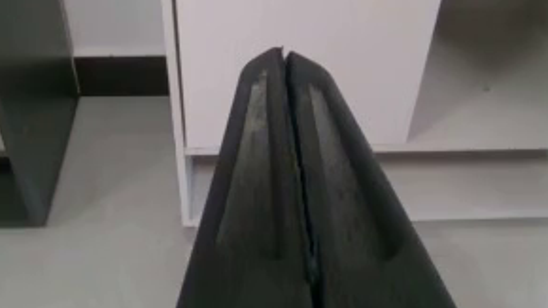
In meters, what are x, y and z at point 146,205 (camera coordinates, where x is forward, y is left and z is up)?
(0.805, 0.168, -0.065)

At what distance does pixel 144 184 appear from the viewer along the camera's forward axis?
2.700 ft

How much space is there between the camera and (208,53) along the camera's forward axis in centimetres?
60.0

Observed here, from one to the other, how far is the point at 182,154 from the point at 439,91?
318 millimetres

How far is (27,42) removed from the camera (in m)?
0.698

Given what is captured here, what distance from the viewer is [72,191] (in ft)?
2.660

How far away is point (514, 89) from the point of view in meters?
0.770

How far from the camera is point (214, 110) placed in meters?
0.649

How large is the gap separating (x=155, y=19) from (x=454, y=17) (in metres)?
0.410

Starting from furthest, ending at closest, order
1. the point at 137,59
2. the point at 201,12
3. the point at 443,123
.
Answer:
the point at 137,59 → the point at 443,123 → the point at 201,12

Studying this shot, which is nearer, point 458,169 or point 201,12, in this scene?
point 201,12

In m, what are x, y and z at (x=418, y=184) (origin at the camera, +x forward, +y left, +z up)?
(0.816, -0.180, -0.037)

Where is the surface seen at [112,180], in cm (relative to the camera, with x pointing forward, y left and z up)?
(82.5, 21.8, -3.5)

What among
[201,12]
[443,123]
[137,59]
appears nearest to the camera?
[201,12]

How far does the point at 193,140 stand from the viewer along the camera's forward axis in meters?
0.680

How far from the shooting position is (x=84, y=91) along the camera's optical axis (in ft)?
3.071

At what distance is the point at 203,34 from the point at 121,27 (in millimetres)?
334

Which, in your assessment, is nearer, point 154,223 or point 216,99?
point 216,99

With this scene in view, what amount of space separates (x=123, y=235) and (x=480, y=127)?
1.457 ft

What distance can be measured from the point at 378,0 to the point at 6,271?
522 mm

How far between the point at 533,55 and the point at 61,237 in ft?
2.084

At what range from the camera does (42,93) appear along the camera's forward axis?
0.758m

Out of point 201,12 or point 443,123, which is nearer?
point 201,12
